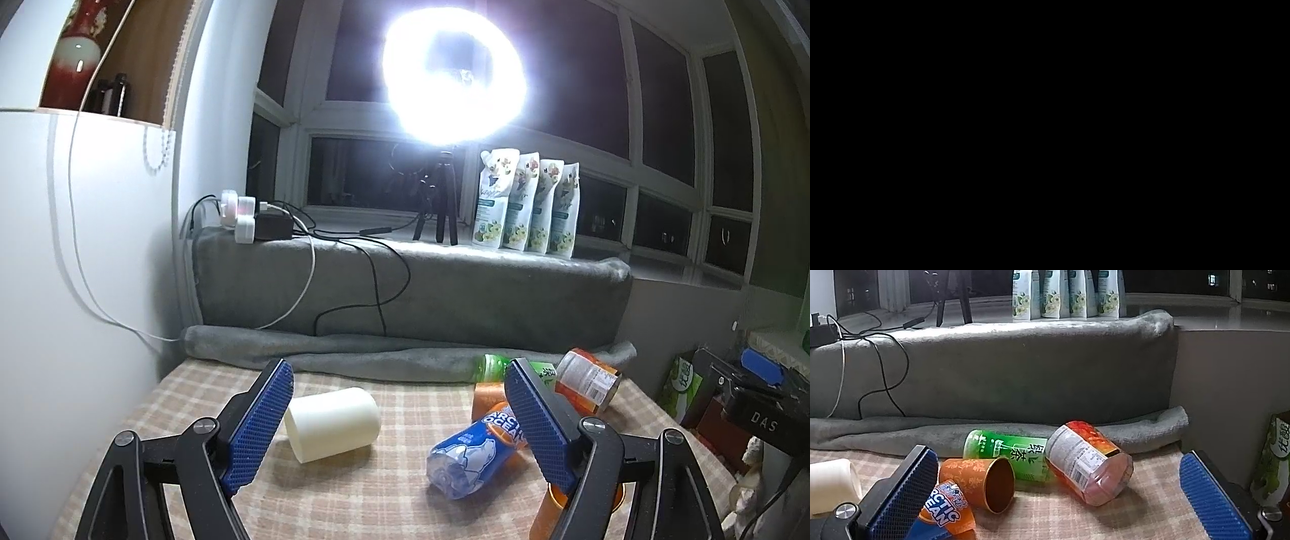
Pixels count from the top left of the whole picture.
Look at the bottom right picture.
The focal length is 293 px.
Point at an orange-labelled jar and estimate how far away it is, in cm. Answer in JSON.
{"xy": [1089, 466], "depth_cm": 31.9}
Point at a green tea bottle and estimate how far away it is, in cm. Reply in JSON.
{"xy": [1008, 452], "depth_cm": 38.2}
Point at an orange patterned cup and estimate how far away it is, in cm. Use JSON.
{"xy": [980, 484], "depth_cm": 30.9}
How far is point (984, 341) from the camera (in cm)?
45.3
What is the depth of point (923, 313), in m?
1.125
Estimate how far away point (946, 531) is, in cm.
26.4
